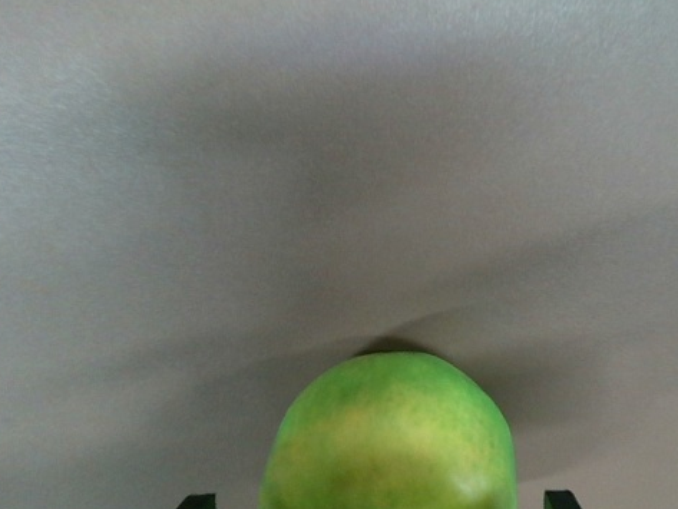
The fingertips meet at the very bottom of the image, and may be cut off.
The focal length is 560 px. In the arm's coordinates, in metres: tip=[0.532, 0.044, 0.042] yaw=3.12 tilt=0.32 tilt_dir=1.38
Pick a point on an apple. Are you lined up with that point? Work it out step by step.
Apple: at (387, 505)
Spot straight below the gripper: (381, 502)
Error right in the image ≈ 0.004 m
Error up in the image ≈ 0.015 m
Image right, in the arm's axes = (cos(yaw), sin(yaw)) = (cos(3.12), sin(3.12)) = (-1.000, 0.022)
Image up, in the arm's axes = (-sin(yaw), cos(yaw)) = (-0.022, -1.000)
Move = error right × image right + error up × image up = 0.004 × (-1.000, 0.022) + 0.015 × (-0.022, -1.000) = (-0.004, -0.015) m
Goal = tip + move = (0.532, 0.044) + (-0.004, -0.015) = (0.528, 0.029) m
Distance to move = √((-0.004)² + (-0.015)²) = 0.016 m
Lined up (within 0.02 m)? 0.016 < 0.02, so yes
